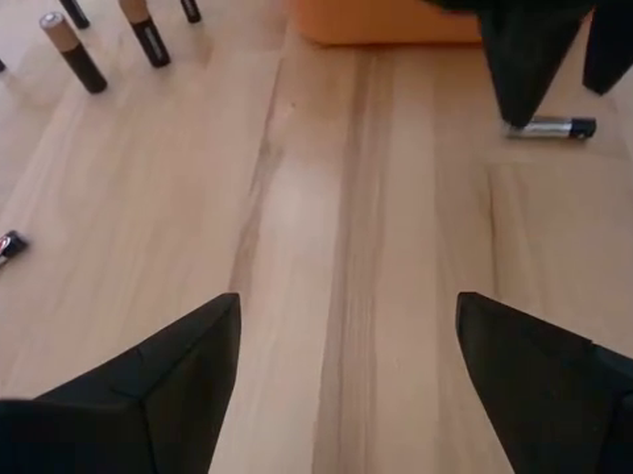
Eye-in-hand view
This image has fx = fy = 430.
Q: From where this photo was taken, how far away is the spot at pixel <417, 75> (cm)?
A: 26.3 cm
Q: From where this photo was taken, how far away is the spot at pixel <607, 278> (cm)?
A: 19.2 cm
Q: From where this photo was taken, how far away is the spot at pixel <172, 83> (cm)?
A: 28.0 cm
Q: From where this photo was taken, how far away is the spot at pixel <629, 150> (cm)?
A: 22.1 cm
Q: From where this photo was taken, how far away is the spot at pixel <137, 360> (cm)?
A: 7.0 cm
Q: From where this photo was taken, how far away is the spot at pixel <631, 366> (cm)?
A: 6.8 cm
